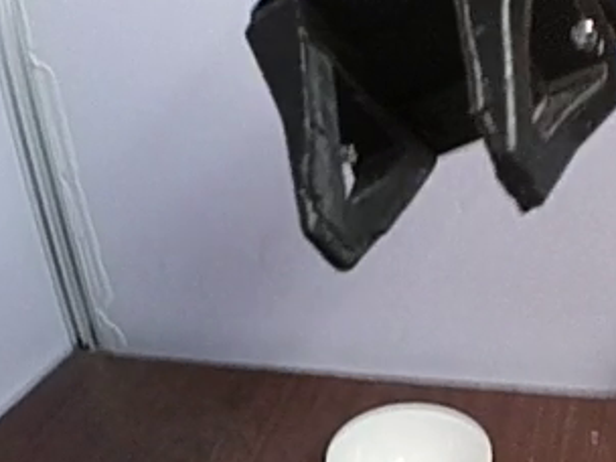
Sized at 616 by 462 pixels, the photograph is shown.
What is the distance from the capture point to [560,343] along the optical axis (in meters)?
0.661

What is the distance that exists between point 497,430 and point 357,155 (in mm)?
446

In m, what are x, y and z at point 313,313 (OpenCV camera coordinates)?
(0.006, 0.090, 0.748)

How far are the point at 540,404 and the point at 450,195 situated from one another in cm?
21.4

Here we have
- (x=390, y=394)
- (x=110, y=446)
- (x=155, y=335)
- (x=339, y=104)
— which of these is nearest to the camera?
(x=339, y=104)

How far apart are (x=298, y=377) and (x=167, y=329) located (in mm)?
219

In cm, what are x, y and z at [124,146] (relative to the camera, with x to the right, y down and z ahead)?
(-20.6, -9.9, 75.4)

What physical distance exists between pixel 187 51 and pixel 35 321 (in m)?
0.370

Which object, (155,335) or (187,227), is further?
(155,335)

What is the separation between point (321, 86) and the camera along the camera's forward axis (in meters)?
0.164

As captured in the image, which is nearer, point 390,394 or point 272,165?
point 390,394

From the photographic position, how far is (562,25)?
156 mm

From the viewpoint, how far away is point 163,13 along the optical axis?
680 millimetres

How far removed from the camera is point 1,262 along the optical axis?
2.392 feet

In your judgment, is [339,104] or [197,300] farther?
[197,300]

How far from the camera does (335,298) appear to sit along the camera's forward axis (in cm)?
73.3

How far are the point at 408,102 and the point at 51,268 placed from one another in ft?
2.336

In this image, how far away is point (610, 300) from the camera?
0.630 metres

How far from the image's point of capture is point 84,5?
70.6cm

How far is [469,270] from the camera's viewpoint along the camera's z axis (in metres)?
0.671

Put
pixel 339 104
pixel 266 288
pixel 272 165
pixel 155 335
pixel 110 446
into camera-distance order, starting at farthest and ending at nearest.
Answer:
pixel 155 335 > pixel 266 288 > pixel 272 165 > pixel 110 446 > pixel 339 104

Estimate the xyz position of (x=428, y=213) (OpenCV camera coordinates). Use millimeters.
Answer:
(119, -18, 668)

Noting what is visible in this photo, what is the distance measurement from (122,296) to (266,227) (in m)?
0.229
